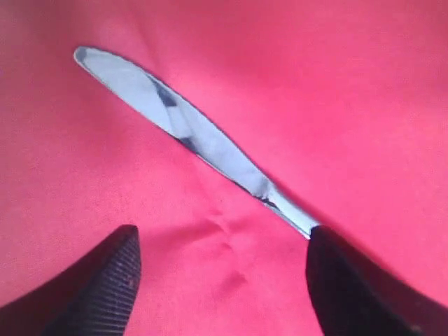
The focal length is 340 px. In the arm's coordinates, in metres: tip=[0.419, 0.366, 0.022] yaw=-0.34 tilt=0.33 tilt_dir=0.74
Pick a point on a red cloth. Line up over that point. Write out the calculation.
Red cloth: pixel (329, 90)
Going straight down, the gripper lands at: (212, 223)
Offset right in the picture: about 0.055 m
Offset up in the picture: about 0.061 m
Picture right, in the arm's axes = (cos(yaw), sin(yaw)) = (cos(-0.34), sin(-0.34)) = (0.943, -0.333)
Picture up, in the arm's axes = (-sin(yaw), cos(yaw)) = (0.333, 0.943)
Move = offset right * picture right + offset up * picture up = 0.055 * (0.943, -0.333) + 0.061 * (0.333, 0.943) = (0.072, 0.039) m
New position = tip + move = (0.419, 0.366) + (0.072, 0.039) = (0.491, 0.405) m
Length of the move = sqrt(0.072^2 + 0.039^2) = 0.082 m
Already lined up (within 0.02 m)? 0.082 >= 0.02, so no
